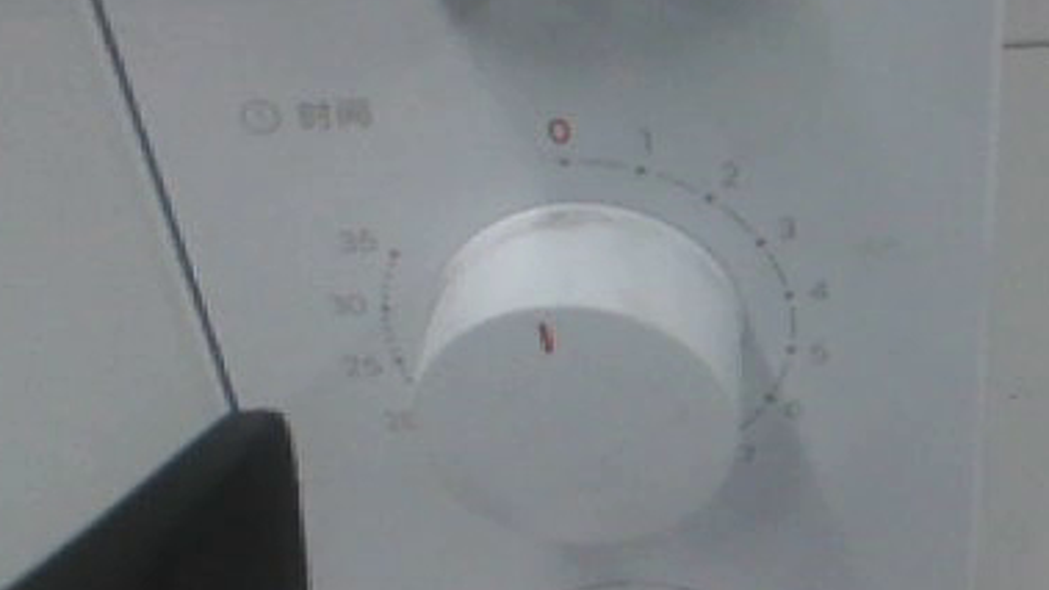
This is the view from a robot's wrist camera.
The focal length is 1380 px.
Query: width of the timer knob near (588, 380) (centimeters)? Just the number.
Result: 3.5
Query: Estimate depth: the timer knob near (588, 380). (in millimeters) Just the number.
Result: 143
